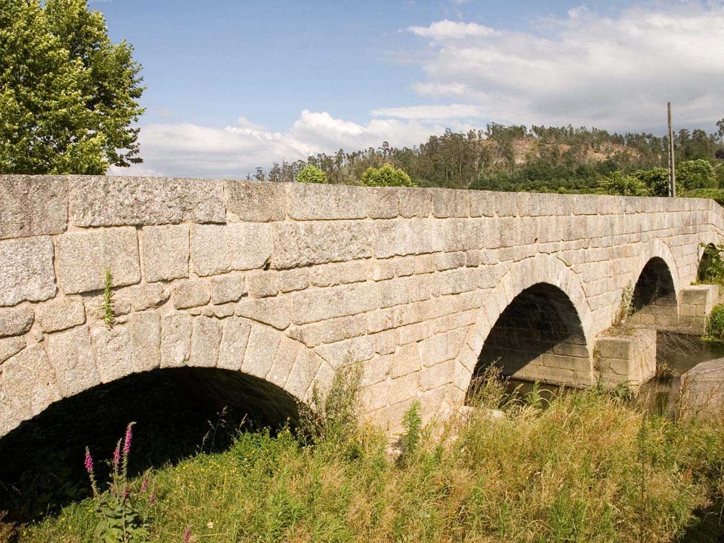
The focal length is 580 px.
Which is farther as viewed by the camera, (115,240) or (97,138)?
(97,138)

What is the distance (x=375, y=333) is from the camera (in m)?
4.82

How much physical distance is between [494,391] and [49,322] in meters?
4.24

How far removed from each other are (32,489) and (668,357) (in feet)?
37.5

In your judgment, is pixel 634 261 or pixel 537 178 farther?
pixel 537 178

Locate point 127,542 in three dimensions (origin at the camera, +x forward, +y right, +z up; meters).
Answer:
(3.29, -1.35, -1.56)

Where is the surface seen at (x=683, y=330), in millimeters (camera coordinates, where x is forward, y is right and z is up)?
(13217, 7264, -1326)

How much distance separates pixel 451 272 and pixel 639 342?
5.25m

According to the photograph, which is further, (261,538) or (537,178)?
(537,178)

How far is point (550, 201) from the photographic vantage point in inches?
295

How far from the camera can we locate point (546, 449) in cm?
457

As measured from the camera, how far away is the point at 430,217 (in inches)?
213

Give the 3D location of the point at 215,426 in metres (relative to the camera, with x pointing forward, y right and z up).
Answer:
(4.91, -1.25, -1.33)

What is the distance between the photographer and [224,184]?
3687 millimetres

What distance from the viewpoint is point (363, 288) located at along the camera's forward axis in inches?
185

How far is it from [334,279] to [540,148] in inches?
2876

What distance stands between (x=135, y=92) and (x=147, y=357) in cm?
1843

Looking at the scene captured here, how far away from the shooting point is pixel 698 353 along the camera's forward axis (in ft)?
39.5

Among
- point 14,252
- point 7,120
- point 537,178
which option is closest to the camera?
point 14,252

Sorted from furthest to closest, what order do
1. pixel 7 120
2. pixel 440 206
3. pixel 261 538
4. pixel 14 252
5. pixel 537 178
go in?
pixel 537 178, pixel 7 120, pixel 440 206, pixel 261 538, pixel 14 252

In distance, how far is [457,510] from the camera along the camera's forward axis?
3.87m

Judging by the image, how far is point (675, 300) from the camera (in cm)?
1348

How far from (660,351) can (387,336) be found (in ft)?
30.3
